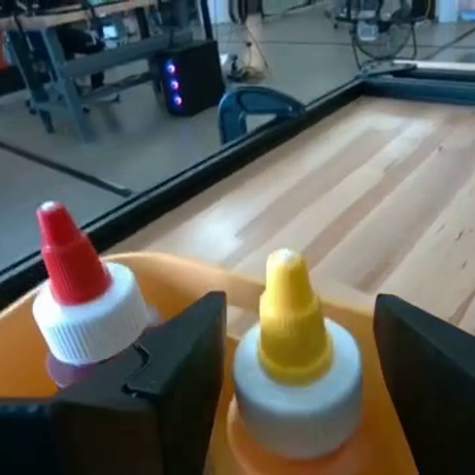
> Suppose the red-tipped bottle at (77, 297) and the yellow-capped bottle at (288, 355) trade spots. Would the red-tipped bottle at (77, 297) then be the one farther right in the image?
yes
> If I poke the red-tipped bottle at (77, 297) on its right side, will it slide toward the centre of the photo?
no
